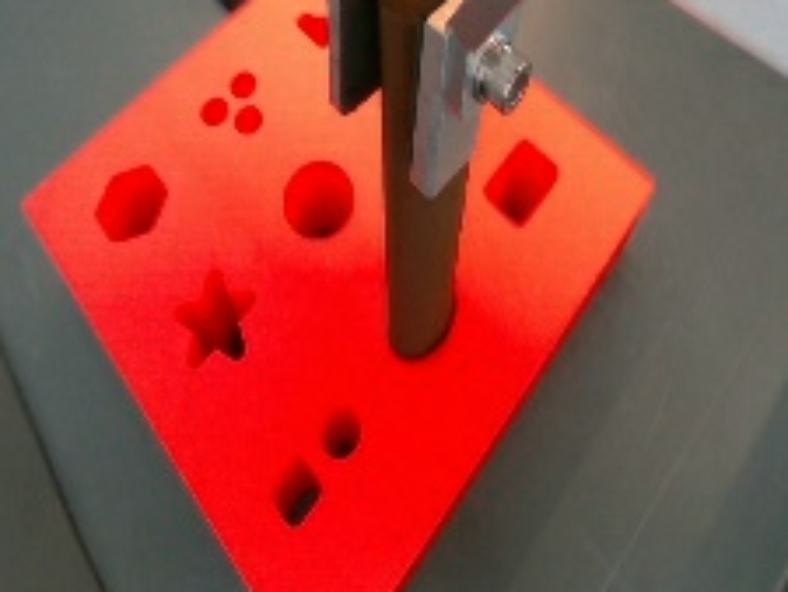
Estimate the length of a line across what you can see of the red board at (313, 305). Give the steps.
True size ≈ 23.7 cm
Opposite edges: (80, 150), (500, 430)
Apparent size = √((500 - 80)² + (430 - 150)²) = 505 px
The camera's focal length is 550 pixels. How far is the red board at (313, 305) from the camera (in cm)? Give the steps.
Depth = focal length · true size / apparent size = 550 · 23.7 / 505 = 25.8 cm
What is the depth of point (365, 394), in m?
0.233
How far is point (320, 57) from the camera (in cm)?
31.1
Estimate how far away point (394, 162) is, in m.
0.157
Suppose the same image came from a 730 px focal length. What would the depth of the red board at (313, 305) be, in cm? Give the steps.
Depth = focal length · true size / apparent size = 730 · 23.7 / 505 = 34.3 cm
